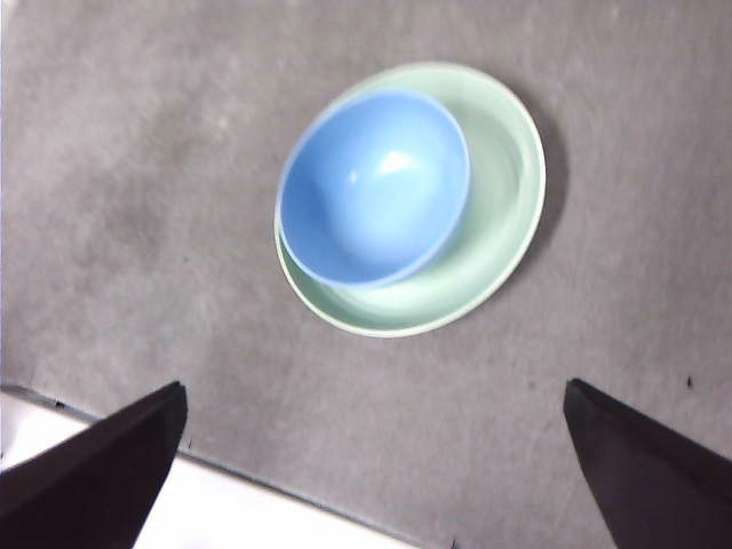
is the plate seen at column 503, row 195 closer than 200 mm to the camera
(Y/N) N
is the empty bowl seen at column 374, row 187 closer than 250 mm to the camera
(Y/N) N
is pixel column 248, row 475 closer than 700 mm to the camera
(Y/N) Y
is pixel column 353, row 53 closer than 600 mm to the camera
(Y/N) Y
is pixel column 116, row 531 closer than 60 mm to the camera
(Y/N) N
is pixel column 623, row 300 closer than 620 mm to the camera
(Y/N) Y
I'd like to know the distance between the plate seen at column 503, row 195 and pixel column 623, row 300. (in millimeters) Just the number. 101
